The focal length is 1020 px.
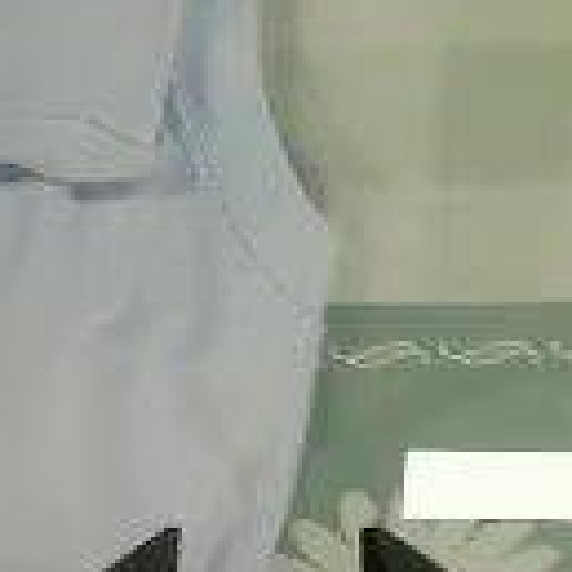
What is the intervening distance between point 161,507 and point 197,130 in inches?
5.75

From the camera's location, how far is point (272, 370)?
1.114 ft

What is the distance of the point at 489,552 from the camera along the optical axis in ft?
1.240

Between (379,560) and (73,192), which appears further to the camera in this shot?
(73,192)

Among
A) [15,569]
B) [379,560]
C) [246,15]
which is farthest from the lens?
[15,569]

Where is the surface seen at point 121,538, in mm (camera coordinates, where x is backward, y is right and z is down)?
(-374, -62, 95)

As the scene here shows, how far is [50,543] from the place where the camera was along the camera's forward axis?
0.375 metres

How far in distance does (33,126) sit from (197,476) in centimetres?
13.8

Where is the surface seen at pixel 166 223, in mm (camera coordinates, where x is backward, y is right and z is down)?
(-313, -37, -19)

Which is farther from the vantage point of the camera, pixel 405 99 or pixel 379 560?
pixel 405 99

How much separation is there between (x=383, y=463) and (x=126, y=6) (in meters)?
0.177

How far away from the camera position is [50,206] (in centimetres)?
30.9

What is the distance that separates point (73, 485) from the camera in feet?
1.190

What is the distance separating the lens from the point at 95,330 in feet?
1.088

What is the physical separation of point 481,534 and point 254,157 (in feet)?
0.556

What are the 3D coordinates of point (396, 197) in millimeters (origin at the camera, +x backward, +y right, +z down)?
(-308, 33, -26)

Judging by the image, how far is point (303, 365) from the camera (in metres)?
0.338

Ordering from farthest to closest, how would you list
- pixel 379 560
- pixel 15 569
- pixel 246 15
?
1. pixel 15 569
2. pixel 246 15
3. pixel 379 560

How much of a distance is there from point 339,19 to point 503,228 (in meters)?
0.082

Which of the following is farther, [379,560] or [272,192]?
[272,192]

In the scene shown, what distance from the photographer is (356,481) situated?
362 millimetres

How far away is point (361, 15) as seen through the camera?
11.02 inches

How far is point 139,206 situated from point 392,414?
0.113 meters
